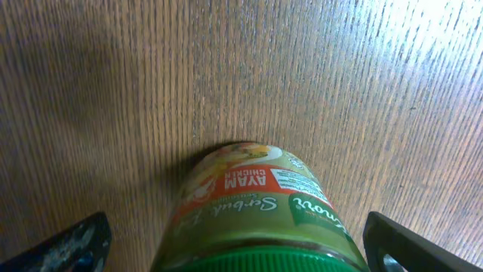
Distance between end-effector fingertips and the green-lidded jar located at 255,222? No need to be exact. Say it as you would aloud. four centimetres
